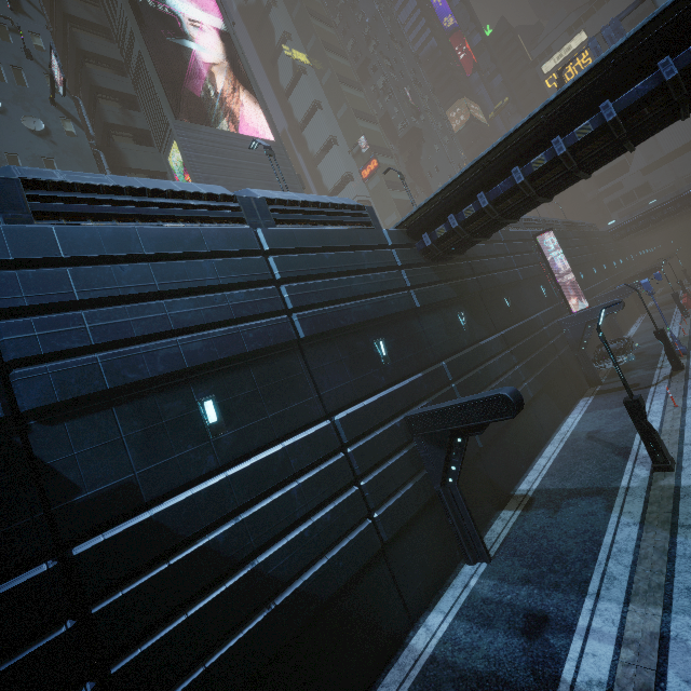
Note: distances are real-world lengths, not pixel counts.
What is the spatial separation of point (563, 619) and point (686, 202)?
57.6m

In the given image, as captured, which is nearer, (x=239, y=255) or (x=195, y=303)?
(x=195, y=303)

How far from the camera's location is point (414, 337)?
1341 cm

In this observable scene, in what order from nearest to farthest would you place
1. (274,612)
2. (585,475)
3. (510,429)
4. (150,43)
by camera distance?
(274,612) < (585,475) < (510,429) < (150,43)

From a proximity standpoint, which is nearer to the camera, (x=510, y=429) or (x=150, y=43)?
(x=510, y=429)

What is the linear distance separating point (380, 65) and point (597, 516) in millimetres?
73961

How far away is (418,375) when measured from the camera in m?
12.6

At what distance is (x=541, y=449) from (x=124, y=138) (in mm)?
32899

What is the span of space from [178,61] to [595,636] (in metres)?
62.5

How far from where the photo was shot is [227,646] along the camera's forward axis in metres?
6.43

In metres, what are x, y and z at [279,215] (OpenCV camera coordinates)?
(-2.21, -4.32, 11.48)

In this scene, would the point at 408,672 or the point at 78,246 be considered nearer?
the point at 78,246

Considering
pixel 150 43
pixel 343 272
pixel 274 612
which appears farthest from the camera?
pixel 150 43

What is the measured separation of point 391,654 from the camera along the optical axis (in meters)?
8.54

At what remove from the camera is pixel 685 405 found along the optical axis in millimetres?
15227

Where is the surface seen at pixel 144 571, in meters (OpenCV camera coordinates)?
(-3.62, 4.06, 6.20)

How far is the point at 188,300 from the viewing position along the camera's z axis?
8148 millimetres

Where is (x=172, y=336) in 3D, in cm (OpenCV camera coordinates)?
(-394, -21, 786)

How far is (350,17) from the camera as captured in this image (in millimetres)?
65062

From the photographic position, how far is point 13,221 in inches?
273

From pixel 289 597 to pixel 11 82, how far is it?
29.1 m

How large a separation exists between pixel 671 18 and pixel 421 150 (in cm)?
5980

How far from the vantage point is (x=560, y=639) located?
23.8 feet
